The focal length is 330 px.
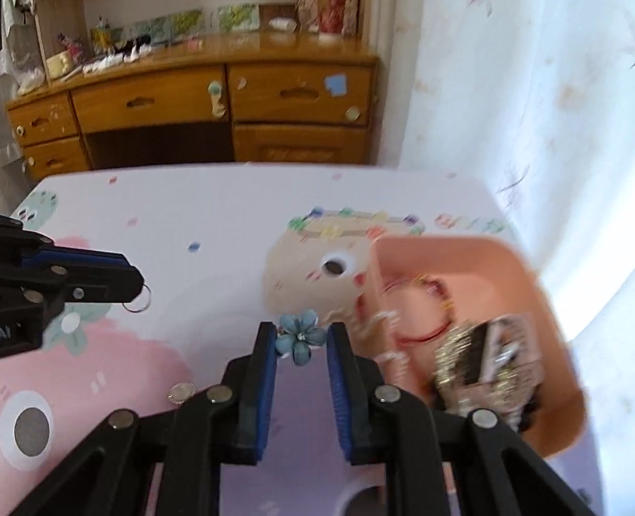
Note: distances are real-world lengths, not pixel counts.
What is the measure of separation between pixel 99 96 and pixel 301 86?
55.1cm

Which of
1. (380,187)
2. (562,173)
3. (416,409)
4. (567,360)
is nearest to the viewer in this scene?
(416,409)

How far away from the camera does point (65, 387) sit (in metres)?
0.173

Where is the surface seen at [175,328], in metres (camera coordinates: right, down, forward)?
(-0.105, 0.053, 0.221)

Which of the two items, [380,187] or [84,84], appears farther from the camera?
[84,84]

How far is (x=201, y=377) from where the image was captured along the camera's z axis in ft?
0.646

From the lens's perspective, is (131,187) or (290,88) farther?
(290,88)

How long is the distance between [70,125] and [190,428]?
3.399ft

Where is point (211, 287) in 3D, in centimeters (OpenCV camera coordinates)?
(-8.4, 2.4, 24.9)

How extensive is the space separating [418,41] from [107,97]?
772mm

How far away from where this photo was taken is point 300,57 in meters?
0.609

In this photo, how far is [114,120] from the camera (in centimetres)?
70.1

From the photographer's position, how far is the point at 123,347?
0.672 feet

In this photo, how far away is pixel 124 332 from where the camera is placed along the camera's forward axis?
0.699 ft

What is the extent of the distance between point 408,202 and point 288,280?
0.165 meters

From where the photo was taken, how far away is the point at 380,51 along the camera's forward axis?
638mm

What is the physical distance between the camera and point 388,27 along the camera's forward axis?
0.571 m

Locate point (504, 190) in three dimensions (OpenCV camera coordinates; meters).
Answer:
(0.227, -0.079, 0.339)

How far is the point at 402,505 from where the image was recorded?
0.044 metres

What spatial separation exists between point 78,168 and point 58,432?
0.969m

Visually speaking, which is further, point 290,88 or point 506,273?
point 290,88

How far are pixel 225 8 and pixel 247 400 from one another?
1304 mm

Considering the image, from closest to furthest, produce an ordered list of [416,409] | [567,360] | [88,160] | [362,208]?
[416,409] < [567,360] < [362,208] < [88,160]
